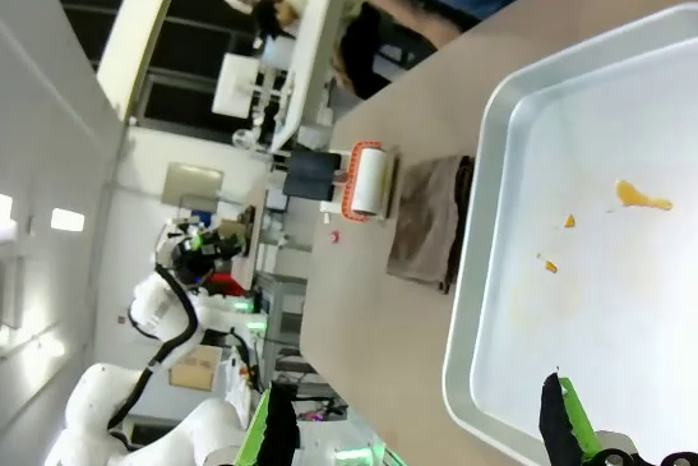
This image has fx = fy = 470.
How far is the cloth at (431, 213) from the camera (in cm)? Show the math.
Physical size ≈ 16.2 cm
Edge pixels: (419, 282), (442, 158)
Apparent size = √((442 − 419)² + (282 − 158)²) = 126 px
Depth = focal length × physical size / apparent size = 470 × 16.2 / 126 = 60.4 cm
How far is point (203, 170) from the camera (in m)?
5.301
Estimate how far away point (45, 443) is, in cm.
314.0
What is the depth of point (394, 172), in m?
0.763
